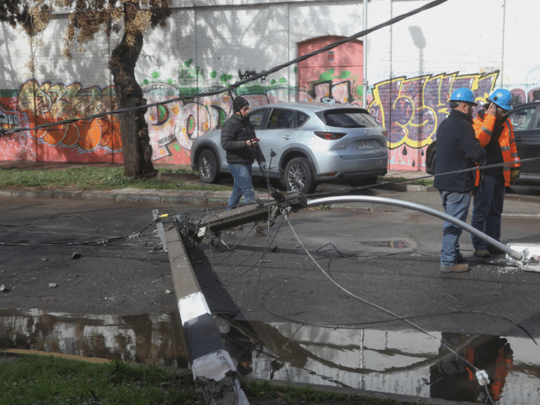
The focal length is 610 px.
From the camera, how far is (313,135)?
1148 centimetres

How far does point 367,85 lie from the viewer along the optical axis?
16.3 metres

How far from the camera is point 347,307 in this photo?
17.9ft

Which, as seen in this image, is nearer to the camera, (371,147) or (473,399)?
(473,399)

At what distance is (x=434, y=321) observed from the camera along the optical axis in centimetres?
504

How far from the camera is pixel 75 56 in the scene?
61.7ft

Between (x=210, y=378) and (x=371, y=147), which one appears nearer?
(x=210, y=378)

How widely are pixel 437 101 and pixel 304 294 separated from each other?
11.3m

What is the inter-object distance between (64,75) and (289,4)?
739 cm

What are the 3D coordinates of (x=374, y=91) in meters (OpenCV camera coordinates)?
(2.81, -2.97, 16.39)

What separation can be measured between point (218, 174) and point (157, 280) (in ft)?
24.2

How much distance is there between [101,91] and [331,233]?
40.6ft

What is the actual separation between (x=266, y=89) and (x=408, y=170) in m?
4.58

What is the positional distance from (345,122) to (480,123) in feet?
16.8

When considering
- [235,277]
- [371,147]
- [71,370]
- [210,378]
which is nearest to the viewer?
[210,378]

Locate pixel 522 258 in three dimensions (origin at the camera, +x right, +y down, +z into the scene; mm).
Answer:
(2656, 593, 6378)

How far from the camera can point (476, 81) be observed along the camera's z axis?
610 inches

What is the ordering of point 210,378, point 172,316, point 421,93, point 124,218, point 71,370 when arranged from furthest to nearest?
point 421,93 → point 124,218 → point 172,316 → point 71,370 → point 210,378

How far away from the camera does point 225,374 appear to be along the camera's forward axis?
3.16m

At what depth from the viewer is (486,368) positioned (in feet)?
13.7

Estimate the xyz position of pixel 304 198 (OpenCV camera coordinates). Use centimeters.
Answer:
(34, -4, 597)

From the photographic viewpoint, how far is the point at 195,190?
12408 mm

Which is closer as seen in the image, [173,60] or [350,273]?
[350,273]
